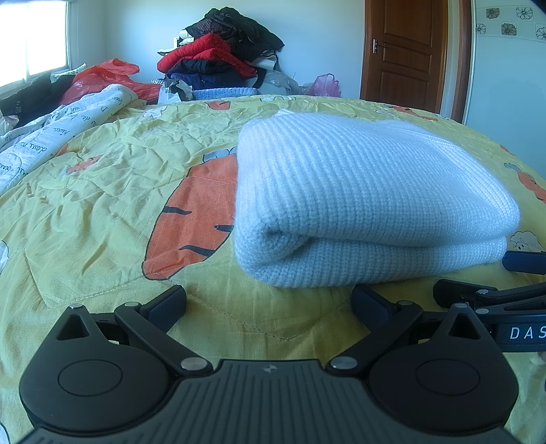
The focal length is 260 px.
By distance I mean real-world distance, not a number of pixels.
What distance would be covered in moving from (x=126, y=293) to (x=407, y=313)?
0.156m

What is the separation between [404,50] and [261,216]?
2586 mm

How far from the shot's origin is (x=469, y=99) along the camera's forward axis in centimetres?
96.8

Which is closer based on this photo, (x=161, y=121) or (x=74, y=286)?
(x=74, y=286)

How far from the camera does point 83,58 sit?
158.0 cm

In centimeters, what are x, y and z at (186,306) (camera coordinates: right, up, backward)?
(-4.9, -4.6, -14.1)

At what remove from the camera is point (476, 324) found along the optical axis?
0.064 meters

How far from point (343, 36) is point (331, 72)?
0.379m

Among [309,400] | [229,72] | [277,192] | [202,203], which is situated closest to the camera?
[309,400]

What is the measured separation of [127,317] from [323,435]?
0.254ft

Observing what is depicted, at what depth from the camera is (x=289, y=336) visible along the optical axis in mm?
126

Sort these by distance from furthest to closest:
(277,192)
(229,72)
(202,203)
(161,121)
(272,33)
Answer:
(272,33)
(229,72)
(161,121)
(202,203)
(277,192)

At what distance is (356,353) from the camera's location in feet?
0.211

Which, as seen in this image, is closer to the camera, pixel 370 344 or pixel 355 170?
pixel 370 344

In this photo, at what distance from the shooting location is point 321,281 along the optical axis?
0.138m

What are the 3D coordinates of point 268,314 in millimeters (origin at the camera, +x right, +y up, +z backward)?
(-1, -48, -136)

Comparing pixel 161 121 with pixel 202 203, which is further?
pixel 161 121

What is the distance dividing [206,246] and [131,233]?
0.069 metres

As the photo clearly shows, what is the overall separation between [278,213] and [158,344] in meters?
0.072

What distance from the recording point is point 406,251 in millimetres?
135

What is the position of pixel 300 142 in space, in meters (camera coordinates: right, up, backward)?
(0.019, 0.052, -0.149)

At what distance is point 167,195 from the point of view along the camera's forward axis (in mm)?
235

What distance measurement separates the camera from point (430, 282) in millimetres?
145
